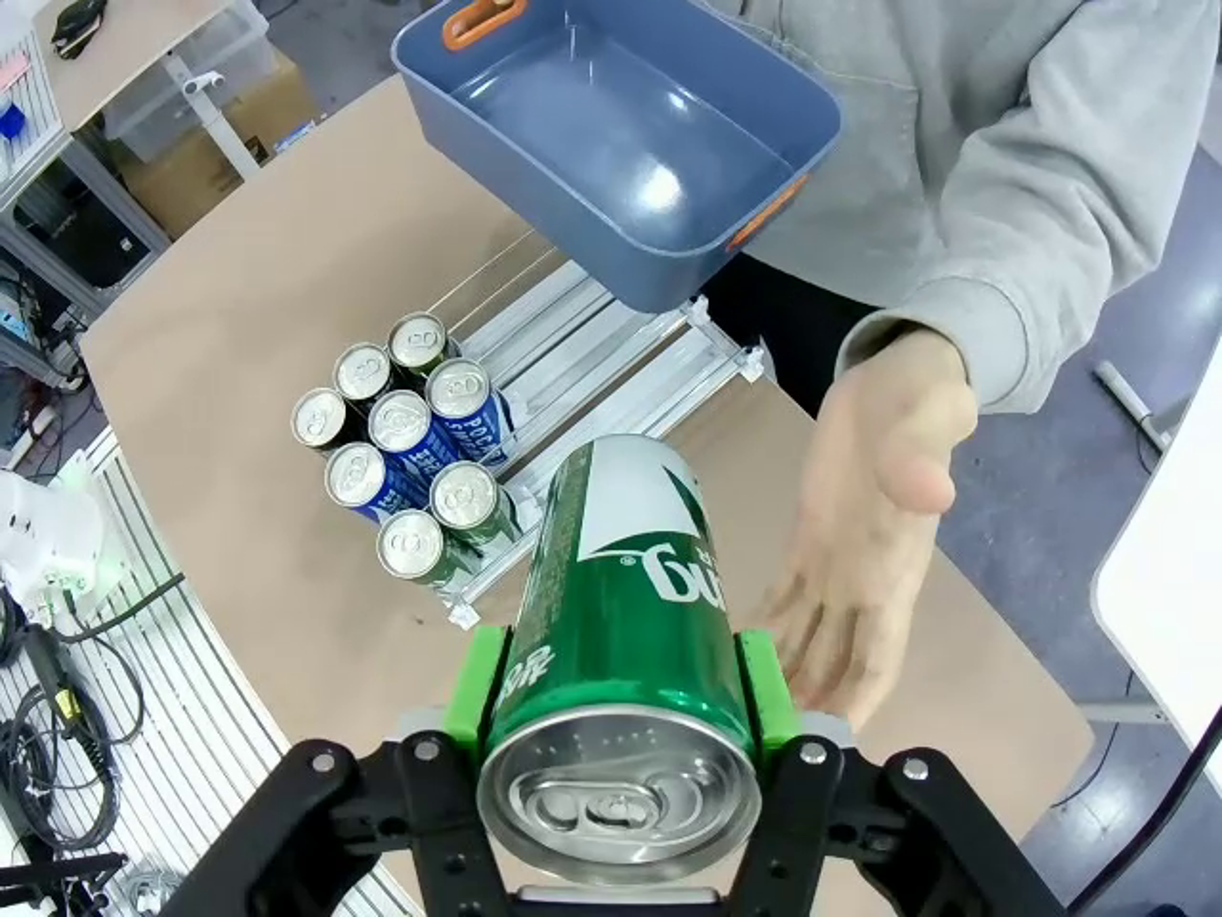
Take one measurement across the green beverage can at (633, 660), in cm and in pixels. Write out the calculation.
True span ≈ 4.1 cm
Opposite edges: (508, 660), (736, 660)
Apparent span = 736 - 508 = 228 px
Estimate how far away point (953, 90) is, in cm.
39.3
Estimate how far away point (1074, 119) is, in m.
0.316
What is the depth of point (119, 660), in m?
0.747
